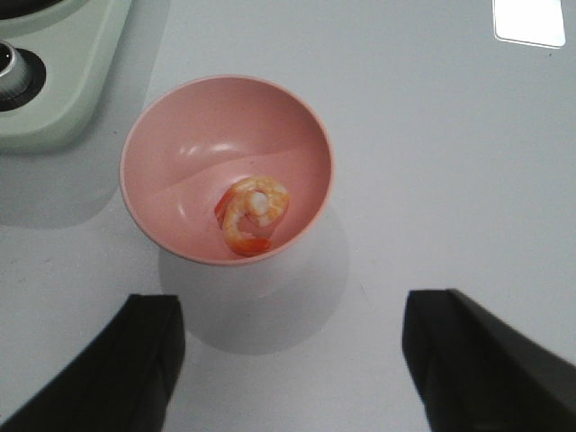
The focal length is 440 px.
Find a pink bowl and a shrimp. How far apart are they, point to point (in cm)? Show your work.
Pink bowl: pixel (219, 130), depth ~ 33.1 cm
Shrimp: pixel (258, 198), depth ~ 30.6 cm
Difference across the image ~ 6.0 cm
Depth difference = 33.1 - 30.6 = 2.5 cm
Straight-line distance = sqrt(difference across the image**2 + depth difference**2) = sqrt(6.0**2 + 2.5**2) = 6.5 cm
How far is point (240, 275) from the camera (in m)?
0.317
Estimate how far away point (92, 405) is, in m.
0.075
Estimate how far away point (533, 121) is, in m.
0.377
